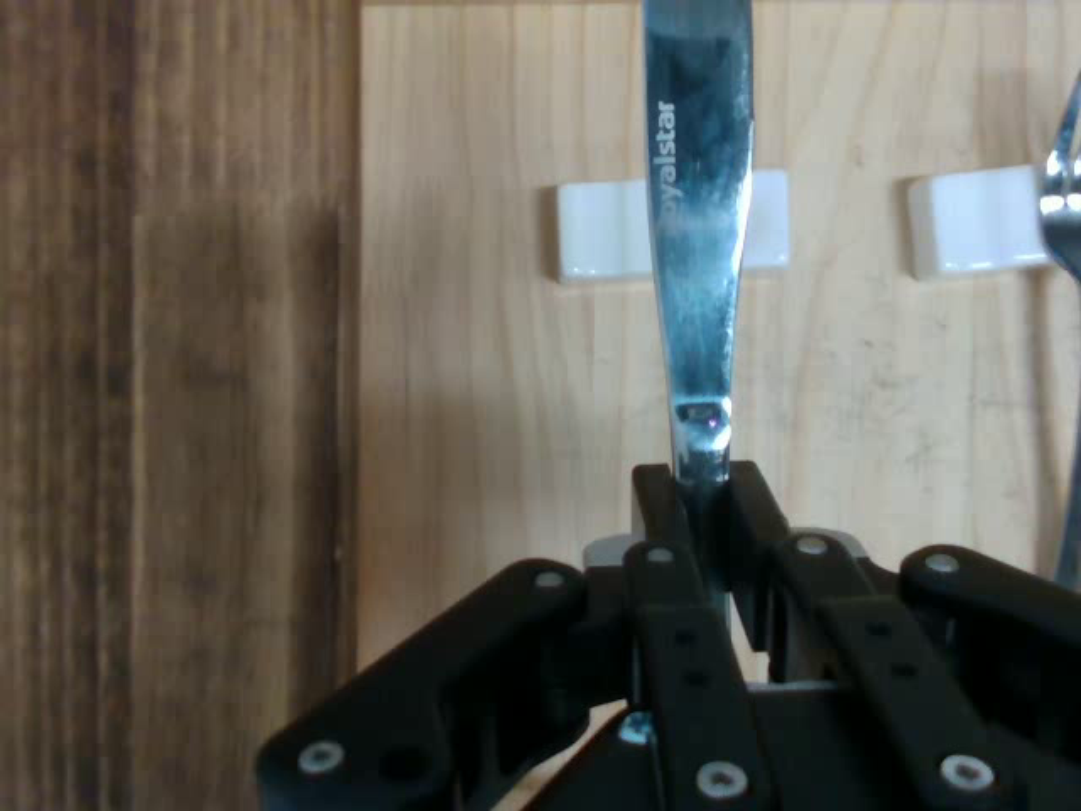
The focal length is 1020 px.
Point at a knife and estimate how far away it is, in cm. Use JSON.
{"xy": [700, 93], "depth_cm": 17.2}
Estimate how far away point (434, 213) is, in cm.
34.0
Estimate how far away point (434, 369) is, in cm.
34.0
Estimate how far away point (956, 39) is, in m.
0.332
